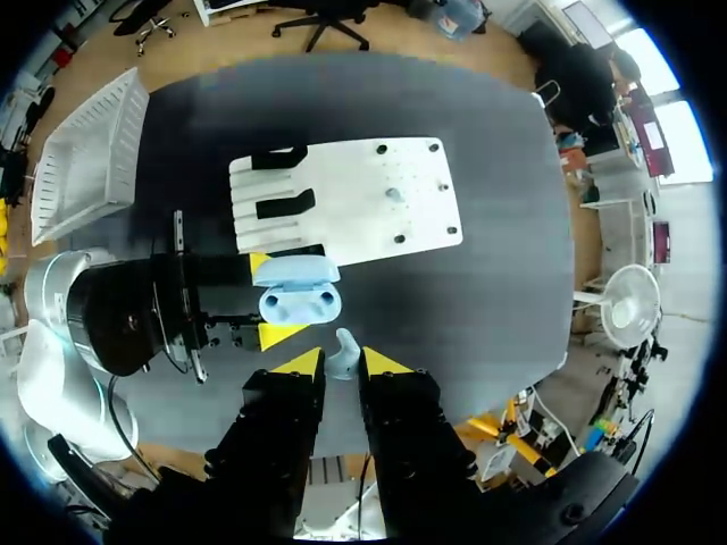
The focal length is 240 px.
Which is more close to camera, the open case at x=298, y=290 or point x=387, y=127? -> the open case at x=298, y=290
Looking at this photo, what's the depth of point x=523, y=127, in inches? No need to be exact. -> 13 in
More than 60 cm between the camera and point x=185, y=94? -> no
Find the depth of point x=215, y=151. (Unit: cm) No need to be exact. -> 27 cm
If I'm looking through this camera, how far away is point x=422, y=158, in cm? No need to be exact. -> 30 cm
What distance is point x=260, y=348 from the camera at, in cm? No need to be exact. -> 15 cm
